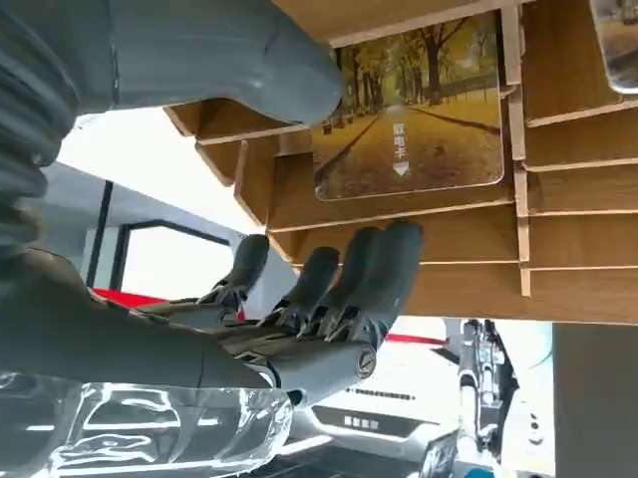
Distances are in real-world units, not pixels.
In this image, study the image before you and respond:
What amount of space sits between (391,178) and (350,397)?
6589 millimetres

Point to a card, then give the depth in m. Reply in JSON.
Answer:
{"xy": [408, 110], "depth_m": 0.123}

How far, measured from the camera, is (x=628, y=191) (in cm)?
13.0

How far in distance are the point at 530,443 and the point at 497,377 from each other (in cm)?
28.8

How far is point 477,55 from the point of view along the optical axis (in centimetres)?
11.5

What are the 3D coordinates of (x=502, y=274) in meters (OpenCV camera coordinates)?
(0.081, 0.016, 0.187)

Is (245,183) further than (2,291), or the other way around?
(245,183)

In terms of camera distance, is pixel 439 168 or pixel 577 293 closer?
pixel 439 168

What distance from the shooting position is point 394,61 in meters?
0.125

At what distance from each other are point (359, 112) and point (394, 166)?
0.020m

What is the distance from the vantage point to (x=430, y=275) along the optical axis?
20.1cm

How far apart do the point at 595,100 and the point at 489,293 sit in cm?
10.0

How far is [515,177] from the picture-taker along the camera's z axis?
132 millimetres

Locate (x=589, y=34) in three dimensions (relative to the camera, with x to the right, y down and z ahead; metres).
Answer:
(0.074, -0.056, 0.114)

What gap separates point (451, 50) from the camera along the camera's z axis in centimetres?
11.8

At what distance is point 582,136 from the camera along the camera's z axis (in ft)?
0.398

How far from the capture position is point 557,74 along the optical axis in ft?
0.380

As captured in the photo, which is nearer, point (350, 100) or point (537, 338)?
point (350, 100)
